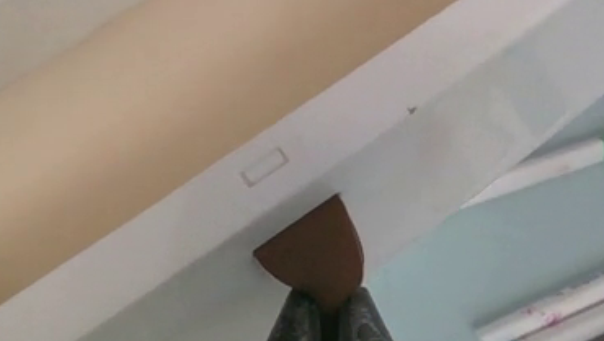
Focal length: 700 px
Input: What's the distance from my viewpoint to the spot at pixel (265, 188)? Use m.
Output: 0.124 m
Input: Checking: how far is the spot at pixel (413, 79) from the spot at pixel (322, 163)? Use m.
Output: 0.023 m
Input: Figure out whether the spot at pixel (242, 33) or the spot at pixel (467, 92) is nearer the camera.
Output: the spot at pixel (467, 92)
Input: Which of the two, the spot at pixel (201, 121) or the spot at pixel (413, 79), is further from the camera?
Output: the spot at pixel (201, 121)
Input: Along the viewing direction, how far away is the spot at pixel (322, 163)? Use m.
Output: 0.125 m
Input: Tell me the distance between the camera and the spot at pixel (90, 338). Use m.
Output: 0.120 m
Input: How far would I have to move to get from the spot at pixel (242, 33) to the spot at pixel (90, 338) in a straight line? Use m.
Output: 0.115 m
